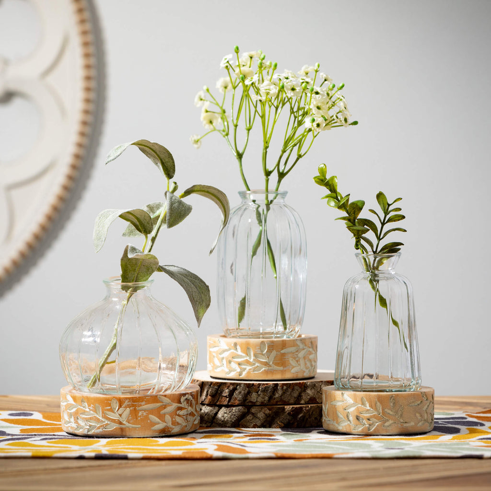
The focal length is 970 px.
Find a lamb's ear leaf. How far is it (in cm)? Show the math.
Pixel: (149, 152)
Edge pixels: (114, 146), (174, 162)
Span in pixels = sqrt((174 - 114)**2 + (162 - 146)**2) = 62 px
Real span ~ 4.9 cm
Distance = focal length * real span / span in pixels = 970 * 4.9 / 62 = 76.7 cm
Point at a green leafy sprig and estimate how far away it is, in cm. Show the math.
Pixel: (149, 231)
Edge pixels: (90, 387), (167, 151)
Span in pixels = sqrt((167 - 90)**2 + (387 - 151)**2) = 248 px
Real span ~ 19.6 cm
Distance = focal length * real span / span in pixels = 970 * 19.6 / 248 = 76.7 cm
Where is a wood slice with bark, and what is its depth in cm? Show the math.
Pixel: (262, 391)
Edge pixels: (201, 391), (332, 384)
Span in pixels = sqrt((332 - 201)**2 + (391 - 384)**2) = 131 px
Real span ~ 10.7 cm
Distance = focal length * real span / span in pixels = 970 * 10.7 / 131 = 79.2 cm
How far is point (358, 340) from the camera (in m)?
0.77
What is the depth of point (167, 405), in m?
0.74
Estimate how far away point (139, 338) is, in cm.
74.3
